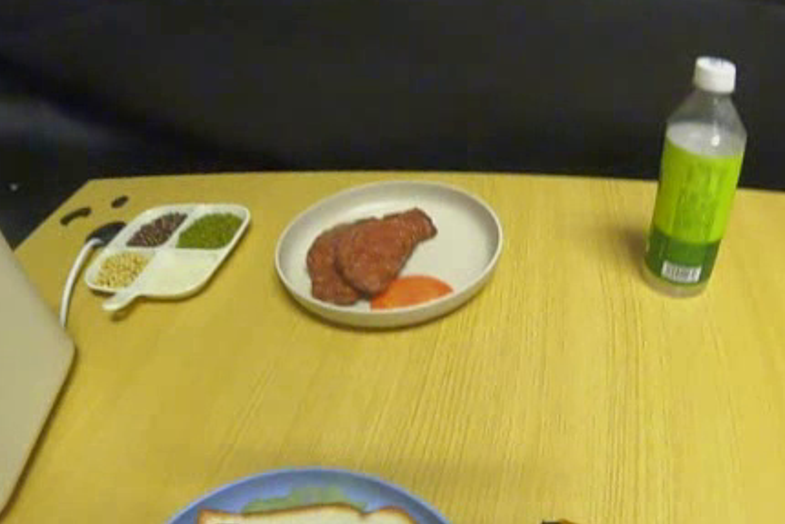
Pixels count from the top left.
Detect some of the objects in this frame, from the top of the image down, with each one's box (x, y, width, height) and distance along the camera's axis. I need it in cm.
- green plastic bottle: [644, 57, 103, 237], 36.9 cm
- white plate: [276, 181, 228, 148], 54.5 cm
- white divided tray: [84, 203, 166, 107], 58.0 cm
- brown meat: [338, 208, 98, 88], 52.1 cm

